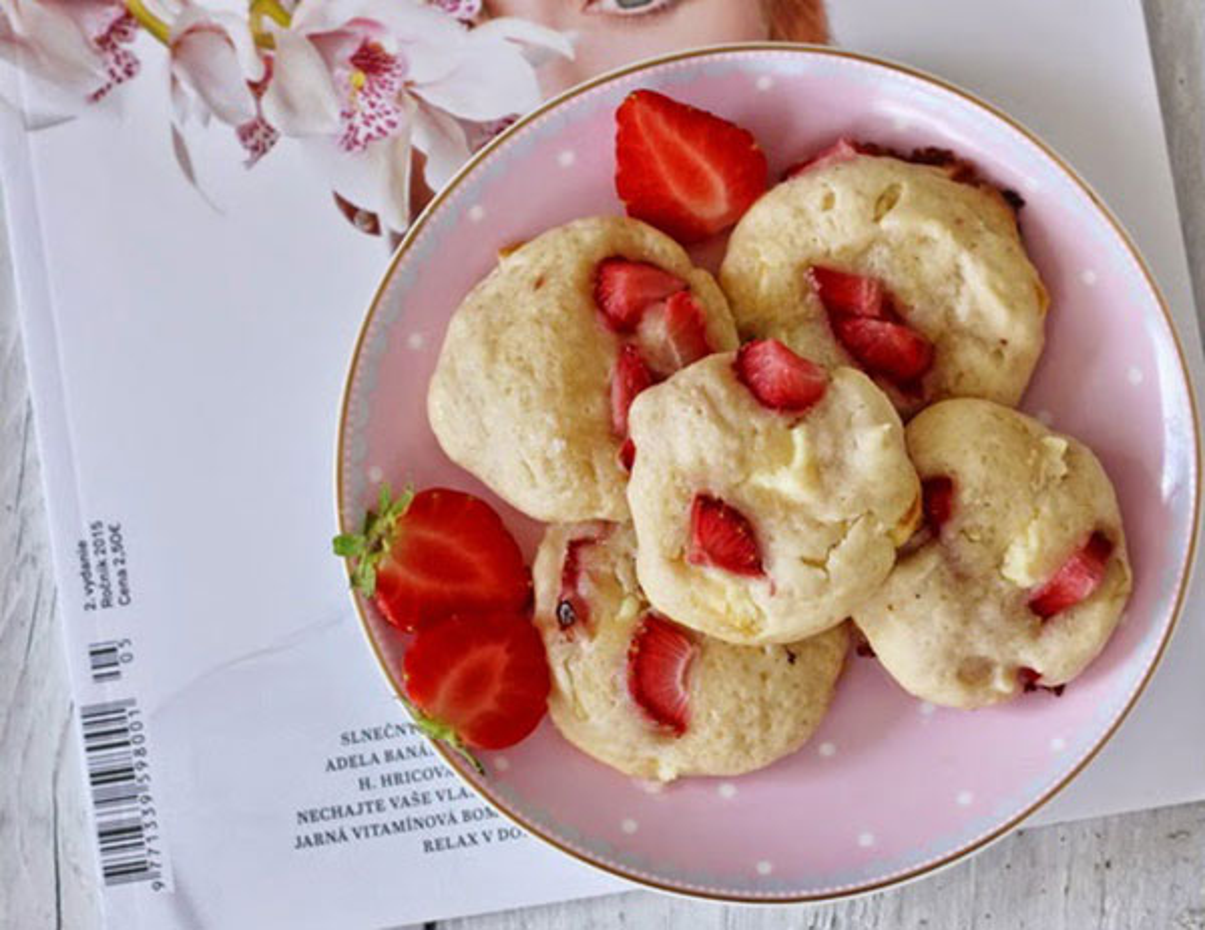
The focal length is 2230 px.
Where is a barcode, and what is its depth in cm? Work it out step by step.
Location: (121, 792)
Edge pixels: (109, 702), (133, 880)
Span in pixels = √((133 - 109)² + (880 - 702)²) = 180 px
True span ≈ 3.3 cm
Distance from the camera = focal length × true span / span in pixels = 2230 × 3.3 / 180 = 40.9 cm
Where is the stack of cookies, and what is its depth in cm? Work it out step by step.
Location: (784, 462)
Edge pixels: (440, 438), (1109, 487)
Span in pixels = √((1109 - 440)² + (487 - 438)²) = 671 px
True span ≈ 11.2 cm
Distance from the camera = focal length × true span / span in pixels = 2230 × 11.2 / 671 = 37.2 cm
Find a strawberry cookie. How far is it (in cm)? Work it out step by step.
Location: (892, 274)
Edge pixels: (744, 221), (1041, 330)
Span in pixels = √((1041 - 744)² + (330 - 221)²) = 316 px
True span ≈ 5.3 cm
Distance from the camera = focal length × true span / span in pixels = 2230 × 5.3 / 316 = 37.4 cm
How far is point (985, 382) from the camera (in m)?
0.378
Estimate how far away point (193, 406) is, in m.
0.408
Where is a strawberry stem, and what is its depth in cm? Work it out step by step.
Location: (372, 539)
Edge pixels: (352, 585), (408, 485)
Span in pixels = √((408 - 352)² + (585 - 485)²) = 115 px
True span ≈ 2.0 cm
Distance from the camera = focal length × true span / span in pixels = 2230 × 2.0 / 115 = 38.8 cm
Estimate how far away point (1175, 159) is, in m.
0.410
